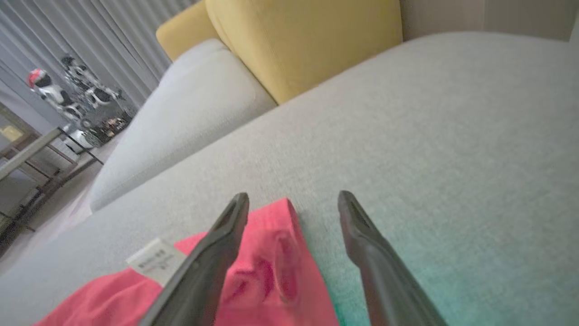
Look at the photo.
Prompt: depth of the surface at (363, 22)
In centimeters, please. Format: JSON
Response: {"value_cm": 43.0}

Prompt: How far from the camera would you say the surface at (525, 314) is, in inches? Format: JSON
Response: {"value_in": 3.7}

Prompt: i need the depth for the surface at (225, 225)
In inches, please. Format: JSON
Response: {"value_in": 3.4}

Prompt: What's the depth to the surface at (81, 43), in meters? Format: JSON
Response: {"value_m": 2.610}

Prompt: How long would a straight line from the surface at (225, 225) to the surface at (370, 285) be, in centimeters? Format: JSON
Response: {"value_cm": 5.6}

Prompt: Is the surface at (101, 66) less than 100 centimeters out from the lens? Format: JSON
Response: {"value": false}

